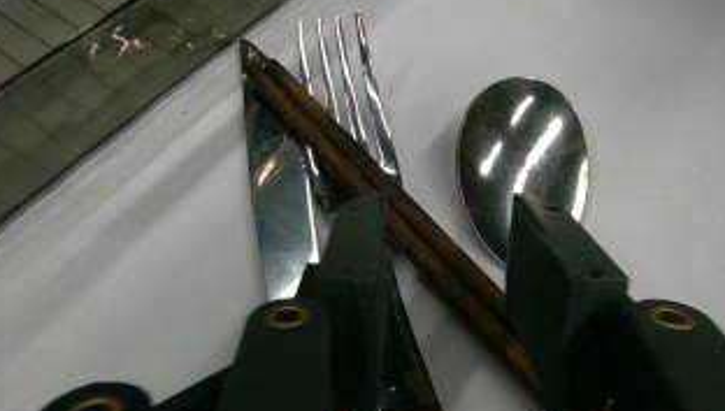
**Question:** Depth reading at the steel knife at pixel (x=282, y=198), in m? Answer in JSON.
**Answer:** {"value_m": 0.133}

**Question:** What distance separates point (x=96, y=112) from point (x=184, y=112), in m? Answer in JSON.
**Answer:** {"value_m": 0.023}

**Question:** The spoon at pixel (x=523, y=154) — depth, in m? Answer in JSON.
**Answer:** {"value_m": 0.123}

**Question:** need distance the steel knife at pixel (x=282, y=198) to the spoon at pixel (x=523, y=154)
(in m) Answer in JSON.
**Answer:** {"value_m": 0.063}

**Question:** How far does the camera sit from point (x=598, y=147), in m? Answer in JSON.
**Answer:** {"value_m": 0.142}

